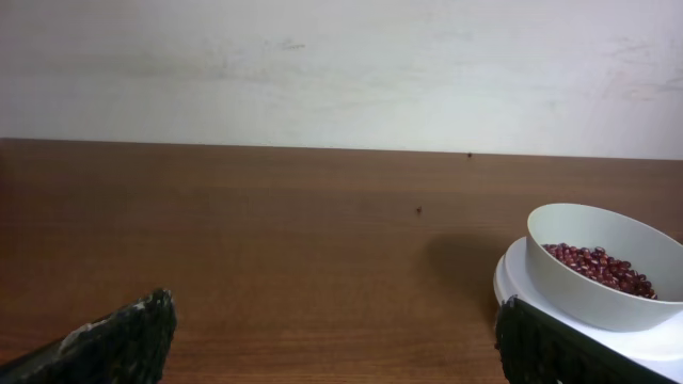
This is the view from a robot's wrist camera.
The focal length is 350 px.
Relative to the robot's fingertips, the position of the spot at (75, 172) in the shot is higher.
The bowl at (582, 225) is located 32.3 cm from the end effector's fingertips.
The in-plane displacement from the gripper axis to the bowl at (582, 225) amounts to 22.7 cm right and 9.9 cm down.
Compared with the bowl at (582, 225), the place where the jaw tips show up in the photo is lower.
